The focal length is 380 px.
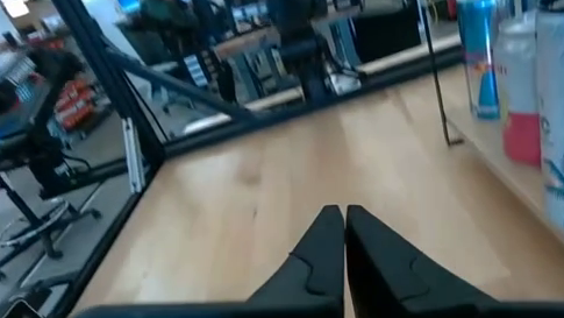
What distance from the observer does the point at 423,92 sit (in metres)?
0.640

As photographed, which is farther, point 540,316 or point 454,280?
point 454,280

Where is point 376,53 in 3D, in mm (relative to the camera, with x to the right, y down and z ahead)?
(586, -655, 2303)

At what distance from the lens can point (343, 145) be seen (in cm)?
58.0

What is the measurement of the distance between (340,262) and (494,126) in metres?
0.394

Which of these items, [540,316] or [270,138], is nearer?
[540,316]

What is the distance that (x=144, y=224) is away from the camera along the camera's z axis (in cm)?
59.3

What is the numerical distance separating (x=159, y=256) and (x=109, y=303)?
76mm

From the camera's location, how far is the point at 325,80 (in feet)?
2.399

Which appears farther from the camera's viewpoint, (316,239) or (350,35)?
(350,35)

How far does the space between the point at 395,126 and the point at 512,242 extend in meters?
0.287

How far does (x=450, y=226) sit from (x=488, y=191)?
63 millimetres

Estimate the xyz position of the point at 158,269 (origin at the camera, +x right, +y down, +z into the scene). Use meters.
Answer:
(-0.151, 0.136, 0.473)

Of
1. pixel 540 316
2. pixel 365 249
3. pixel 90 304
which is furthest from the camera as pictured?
pixel 90 304

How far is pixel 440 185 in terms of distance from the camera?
1.358 feet

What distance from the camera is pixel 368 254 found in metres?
0.075

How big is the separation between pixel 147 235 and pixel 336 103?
0.416 metres

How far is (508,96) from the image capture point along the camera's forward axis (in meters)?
0.299

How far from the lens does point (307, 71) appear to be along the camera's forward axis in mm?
719

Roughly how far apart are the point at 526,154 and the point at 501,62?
84 millimetres

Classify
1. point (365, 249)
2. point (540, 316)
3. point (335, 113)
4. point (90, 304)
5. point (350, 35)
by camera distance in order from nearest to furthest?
point (540, 316) < point (365, 249) < point (90, 304) < point (335, 113) < point (350, 35)

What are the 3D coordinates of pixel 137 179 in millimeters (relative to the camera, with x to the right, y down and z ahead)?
(-267, 39, 721)

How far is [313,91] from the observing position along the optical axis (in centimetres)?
73.6
